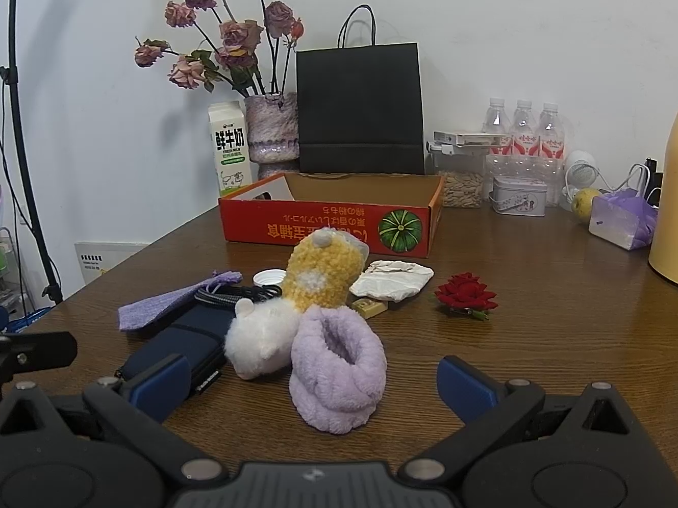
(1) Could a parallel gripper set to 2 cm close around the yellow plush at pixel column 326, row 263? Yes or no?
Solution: No.
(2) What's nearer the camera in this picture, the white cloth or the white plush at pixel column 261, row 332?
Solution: The white plush.
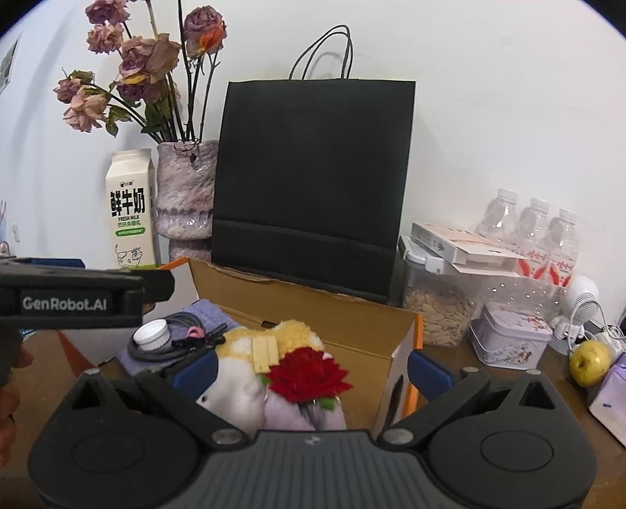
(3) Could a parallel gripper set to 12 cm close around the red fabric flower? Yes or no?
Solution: Yes.
